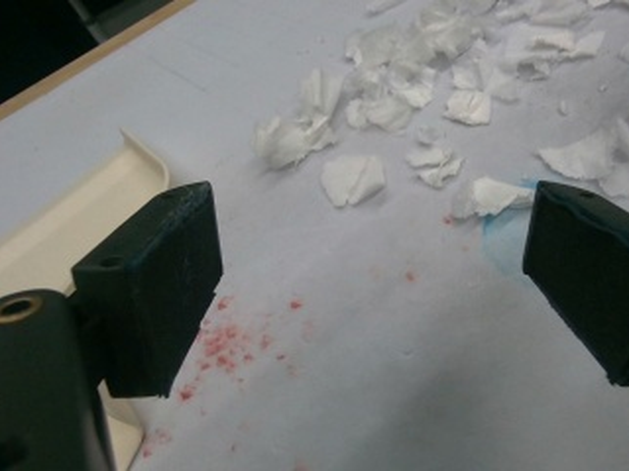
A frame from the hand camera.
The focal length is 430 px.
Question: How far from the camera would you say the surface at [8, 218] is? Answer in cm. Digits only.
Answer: 27.2

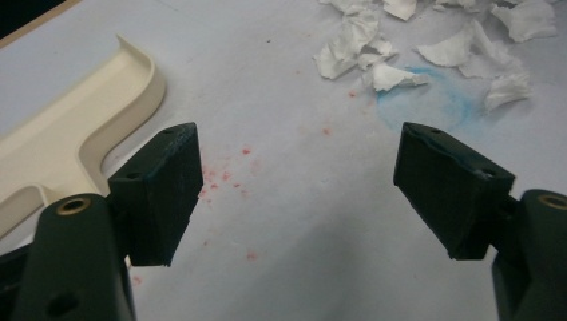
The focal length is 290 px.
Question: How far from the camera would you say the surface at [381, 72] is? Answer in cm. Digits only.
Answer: 17.0

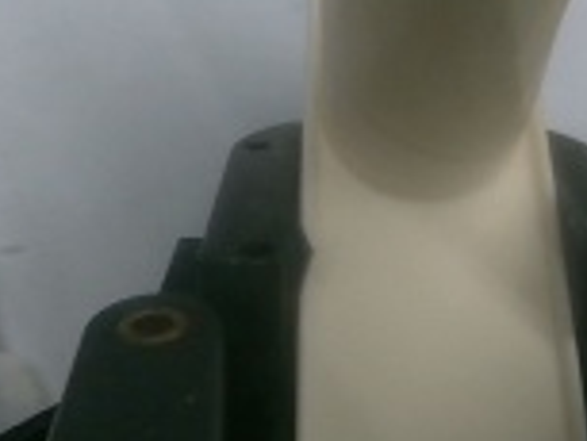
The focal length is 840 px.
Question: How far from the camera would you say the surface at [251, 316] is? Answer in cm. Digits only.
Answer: 8.1

